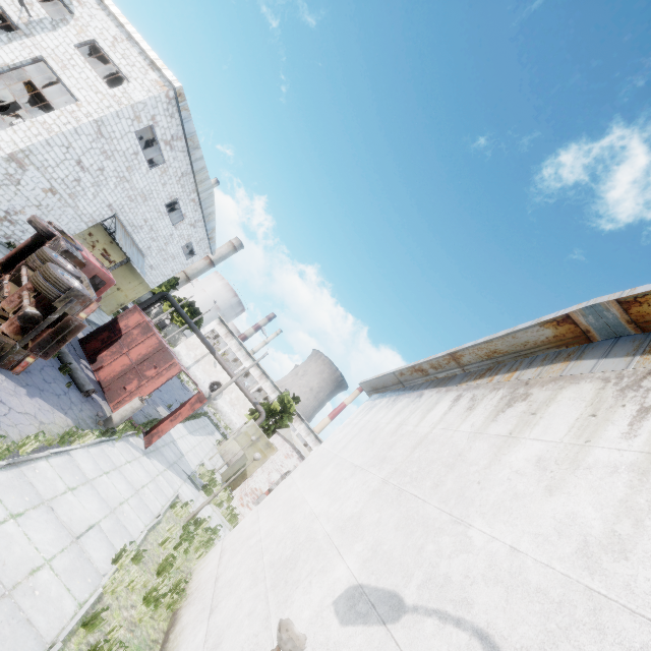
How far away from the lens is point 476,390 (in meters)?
6.50

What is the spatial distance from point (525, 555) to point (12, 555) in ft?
24.5

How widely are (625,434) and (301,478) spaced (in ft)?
26.5

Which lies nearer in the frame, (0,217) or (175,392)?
(0,217)

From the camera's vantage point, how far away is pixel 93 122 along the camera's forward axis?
15.1m

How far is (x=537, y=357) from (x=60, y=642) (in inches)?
348

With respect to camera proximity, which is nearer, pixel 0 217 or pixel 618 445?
pixel 618 445

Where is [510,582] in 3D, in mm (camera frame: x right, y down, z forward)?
(1628, 2265, 2871)

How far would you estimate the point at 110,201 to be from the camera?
64.0 ft

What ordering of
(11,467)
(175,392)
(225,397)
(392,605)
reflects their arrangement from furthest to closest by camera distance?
(225,397) → (175,392) → (11,467) → (392,605)

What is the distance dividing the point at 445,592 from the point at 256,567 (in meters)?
4.91

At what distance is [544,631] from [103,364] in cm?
1722

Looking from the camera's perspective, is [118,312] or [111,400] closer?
[111,400]

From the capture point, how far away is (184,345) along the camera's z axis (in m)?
52.2

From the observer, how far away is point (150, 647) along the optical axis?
645 cm

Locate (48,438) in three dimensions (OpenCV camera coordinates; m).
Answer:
(-6.89, 2.82, 8.09)

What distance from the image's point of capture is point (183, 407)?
49.0ft

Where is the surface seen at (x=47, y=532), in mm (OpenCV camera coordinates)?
(-5328, 3965, 6234)

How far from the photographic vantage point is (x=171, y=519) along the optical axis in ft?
37.1

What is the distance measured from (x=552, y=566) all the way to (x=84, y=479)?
1022cm

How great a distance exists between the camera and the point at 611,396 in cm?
387

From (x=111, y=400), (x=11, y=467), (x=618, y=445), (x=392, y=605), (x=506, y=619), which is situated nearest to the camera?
(x=506, y=619)

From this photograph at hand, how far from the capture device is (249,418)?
117 feet
